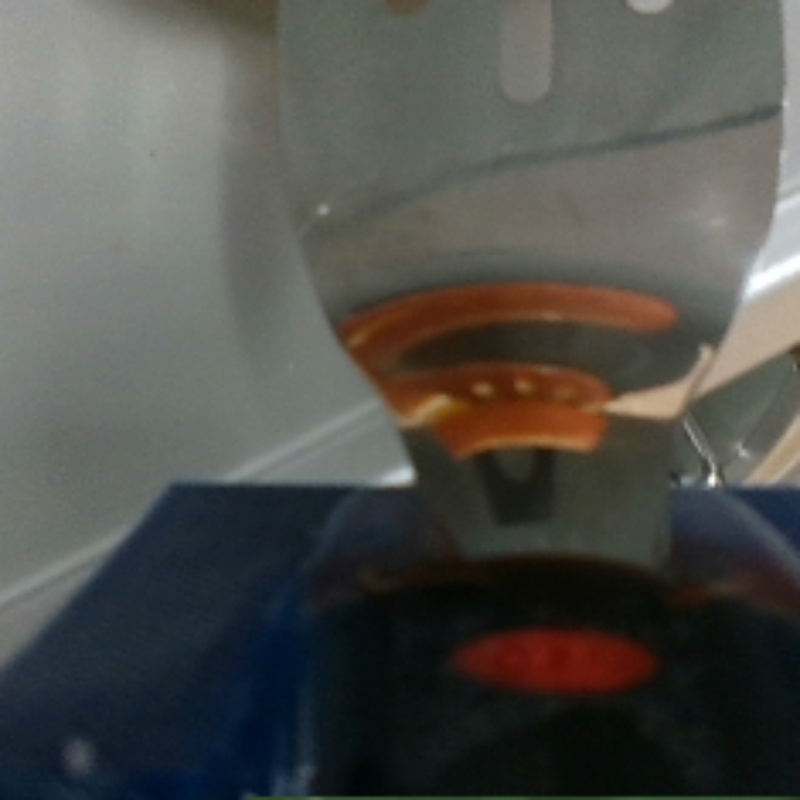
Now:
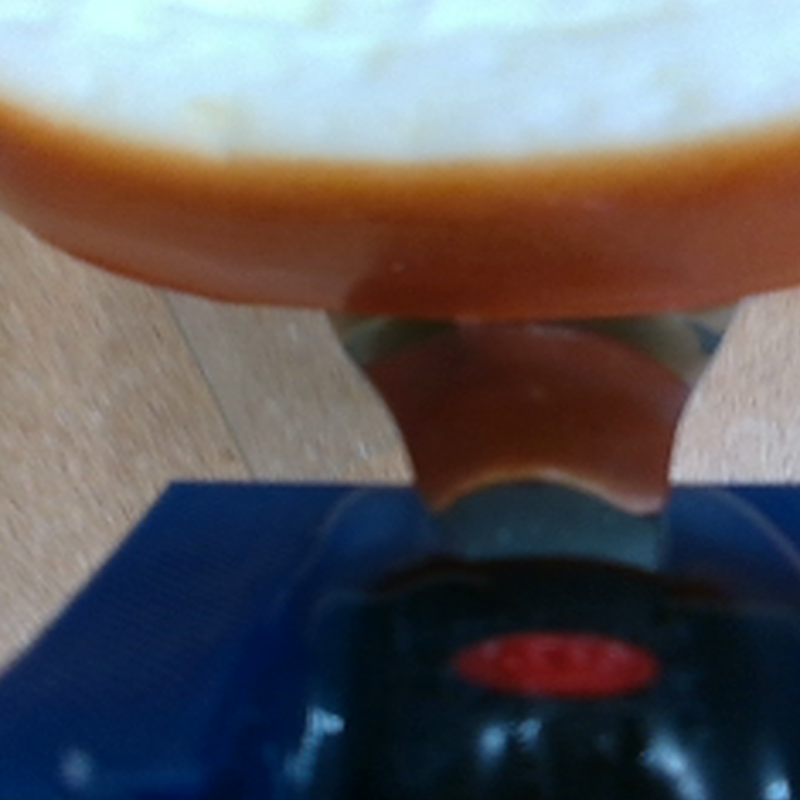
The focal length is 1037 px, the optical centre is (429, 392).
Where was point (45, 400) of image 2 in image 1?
out of view
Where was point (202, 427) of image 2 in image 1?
out of view
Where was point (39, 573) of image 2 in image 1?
out of view
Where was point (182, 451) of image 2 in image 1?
out of view
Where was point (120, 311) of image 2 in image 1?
out of view
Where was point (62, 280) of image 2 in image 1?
out of view
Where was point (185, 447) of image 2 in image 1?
out of view
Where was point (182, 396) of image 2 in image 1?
out of view
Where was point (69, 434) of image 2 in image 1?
out of view
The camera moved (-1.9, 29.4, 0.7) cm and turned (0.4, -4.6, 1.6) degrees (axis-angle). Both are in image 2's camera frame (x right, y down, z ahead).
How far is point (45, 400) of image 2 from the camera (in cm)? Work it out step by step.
Match in image 1: out of view, so can't triangulate
Depth: about 32.8 cm
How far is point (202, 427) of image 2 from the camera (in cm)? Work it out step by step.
Match in image 1: out of view, so can't triangulate
Depth: about 32.1 cm
